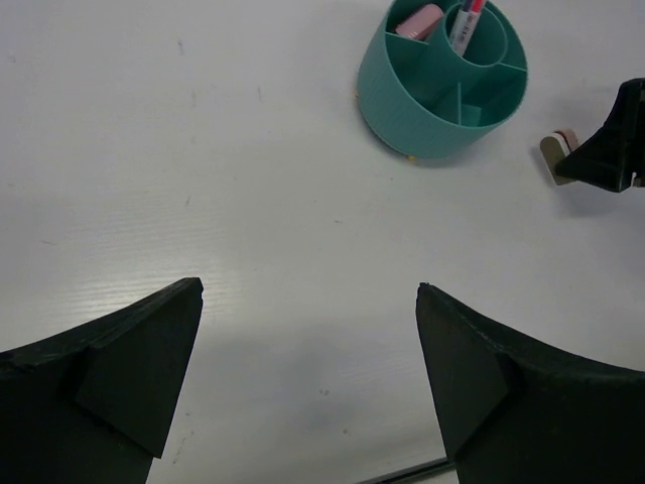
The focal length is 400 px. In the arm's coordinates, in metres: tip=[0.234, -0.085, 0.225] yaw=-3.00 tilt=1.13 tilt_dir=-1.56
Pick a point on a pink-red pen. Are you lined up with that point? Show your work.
Pink-red pen: at (465, 23)
Spot straight below the gripper: (252, 317)
Gap right in the image ≈ 0.157 m
Gap up in the image ≈ 0.244 m
Image right, in the arm's axes = (cos(yaw), sin(yaw)) = (cos(-3.00), sin(-3.00)) = (-0.990, -0.141)
Image up, in the arm's axes = (-sin(yaw), cos(yaw)) = (0.141, -0.990)
Move = gap right * image right + gap up * image up = 0.157 * (-0.990, -0.141) + 0.244 * (0.141, -0.990) = (-0.121, -0.264) m
New position = tip + move = (0.234, -0.085) + (-0.121, -0.264) = (0.113, -0.349) m
Distance to move = sqrt((-0.121)^2 + (-0.264)^2) = 0.290 m
Lined up (within 0.02 m)? 0.290 >= 0.02, so no
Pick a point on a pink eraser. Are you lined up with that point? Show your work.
Pink eraser: at (418, 20)
Spot straight below the gripper: (252, 317)
Gap right in the image ≈ 0.137 m
Gap up in the image ≈ 0.278 m
Image right, in the arm's axes = (cos(yaw), sin(yaw)) = (cos(-3.00), sin(-3.00)) = (-0.990, -0.141)
Image up, in the arm's axes = (-sin(yaw), cos(yaw)) = (0.141, -0.990)
Move = gap right * image right + gap up * image up = 0.137 * (-0.990, -0.141) + 0.278 * (0.141, -0.990) = (-0.096, -0.295) m
New position = tip + move = (0.234, -0.085) + (-0.096, -0.295) = (0.138, -0.380) m
Distance to move = sqrt((-0.096)^2 + (-0.295)^2) = 0.310 m
Lined up (within 0.02 m)? 0.310 >= 0.02, so no
